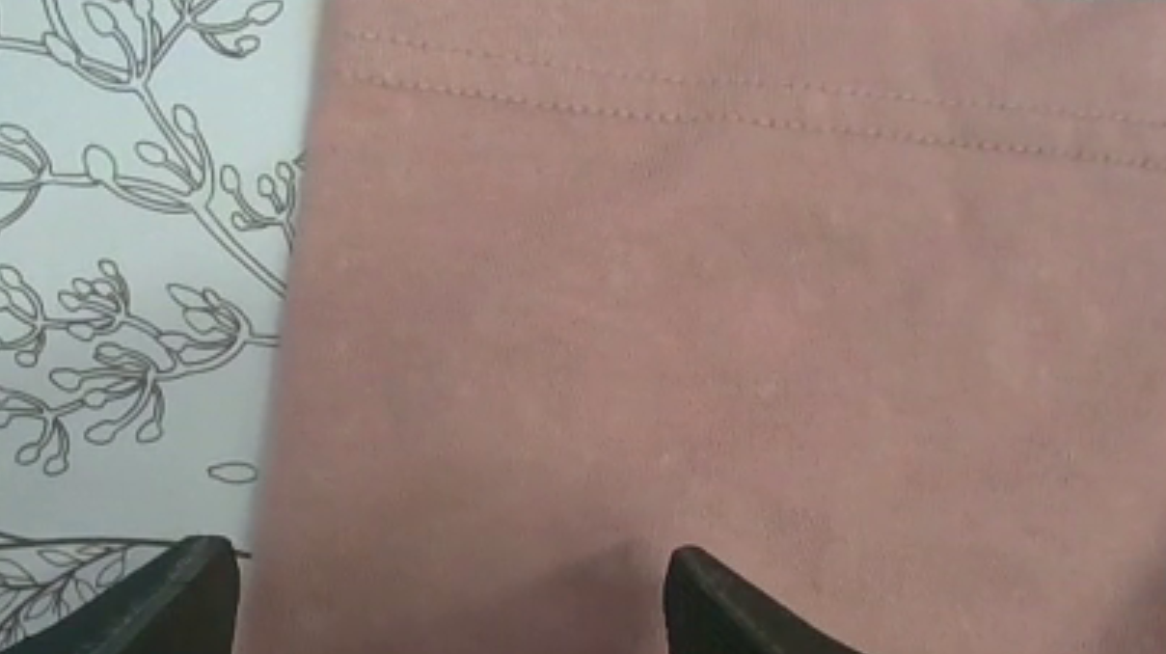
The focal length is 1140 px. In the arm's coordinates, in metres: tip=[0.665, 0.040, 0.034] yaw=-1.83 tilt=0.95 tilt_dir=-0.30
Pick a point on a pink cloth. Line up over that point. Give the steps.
Pink cloth: pixel (959, 305)
Spot straight below the gripper: (437, 563)
Gap right in the image: about 0.076 m
Gap up in the image: about 0.038 m
Image right, in the arm's axes = (cos(yaw), sin(yaw)) = (cos(-1.83), sin(-1.83)) = (-0.256, -0.967)
Image up, in the arm's axes = (-sin(yaw), cos(yaw)) = (0.967, -0.256)
Move = gap right * image right + gap up * image up = 0.076 * (-0.256, -0.967) + 0.038 * (0.967, -0.256) = (0.017, -0.083) m
Target = tip + move = (0.665, 0.040) + (0.017, -0.083) = (0.682, -0.043) m
Distance to move = sqrt(0.017^2 + (-0.083)^2) = 0.085 m
Already lined up (within 0.02 m)? 0.085 >= 0.02, so no
